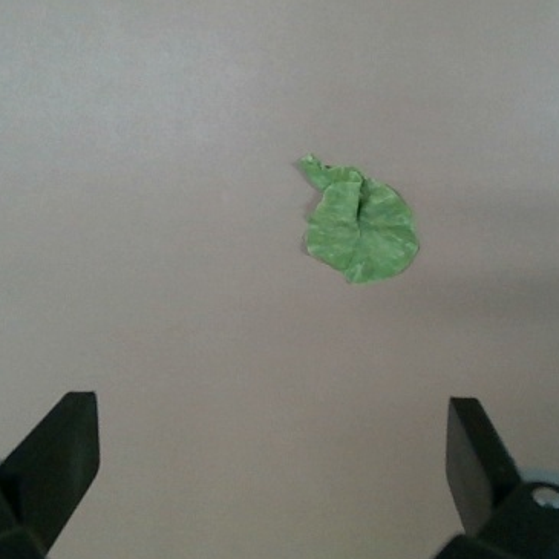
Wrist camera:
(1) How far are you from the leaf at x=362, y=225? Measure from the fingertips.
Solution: About 44.9 cm from the leaf at x=362, y=225.
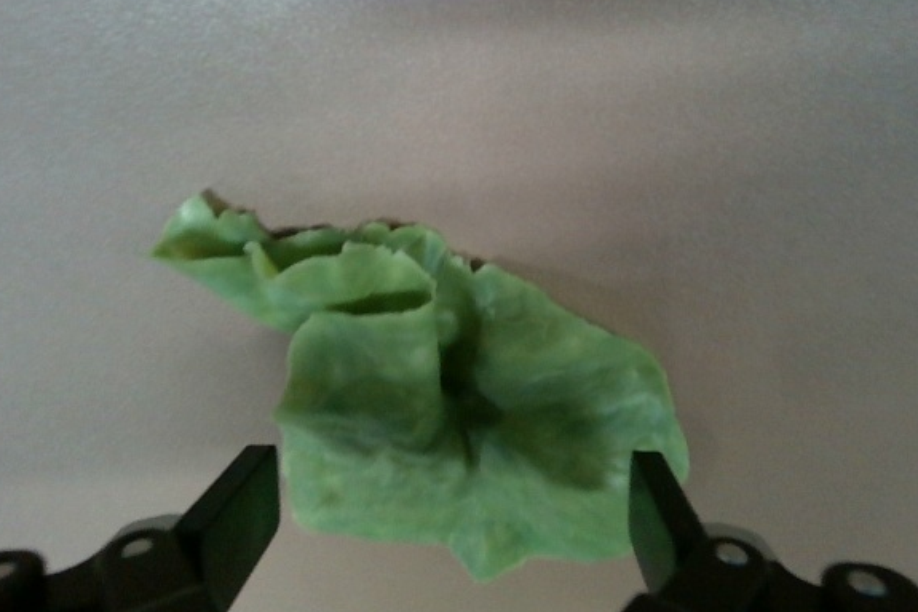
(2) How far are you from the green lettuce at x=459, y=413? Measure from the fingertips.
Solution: About 1.9 cm from the green lettuce at x=459, y=413.
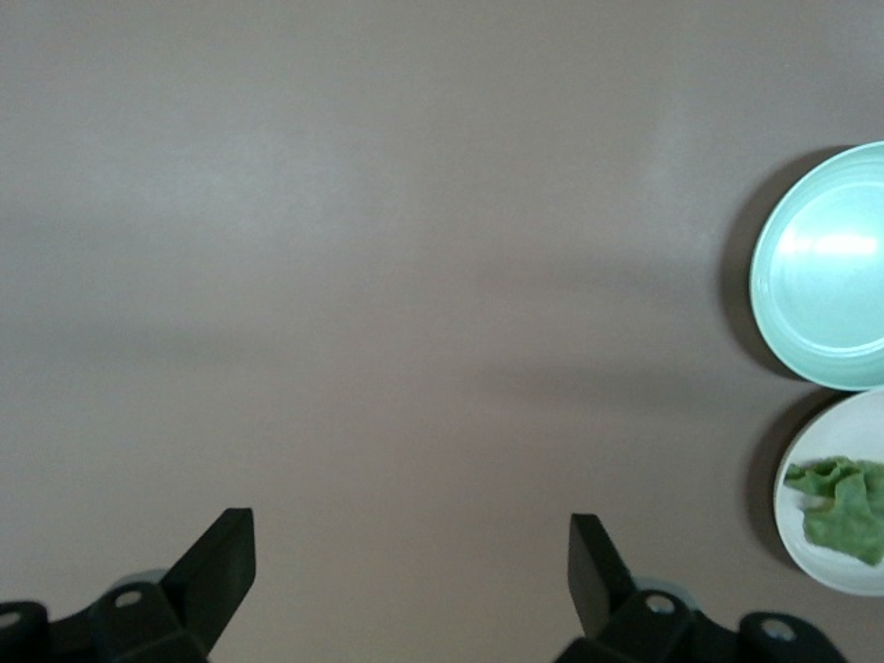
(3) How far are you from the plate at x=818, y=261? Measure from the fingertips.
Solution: About 44.2 cm from the plate at x=818, y=261.
